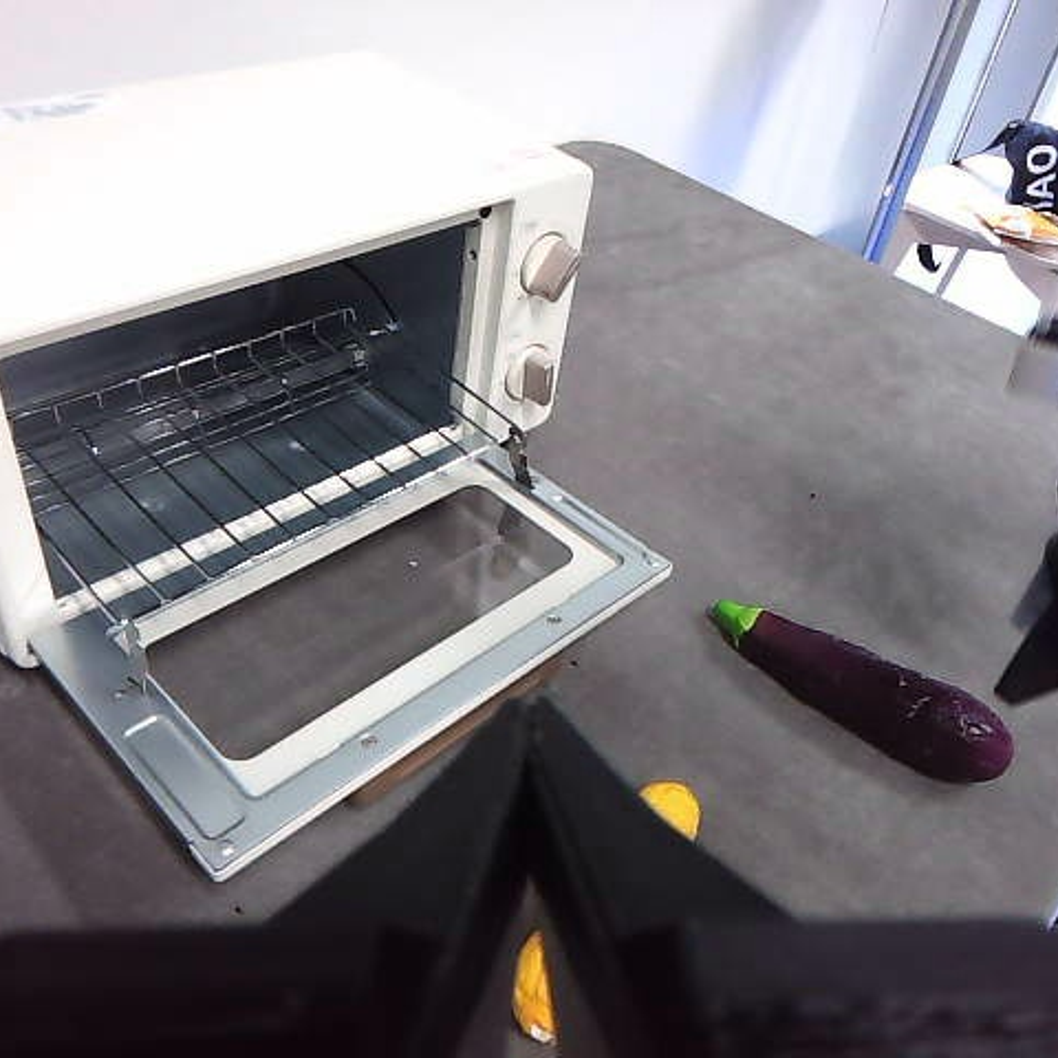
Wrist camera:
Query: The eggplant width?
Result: 4.3cm
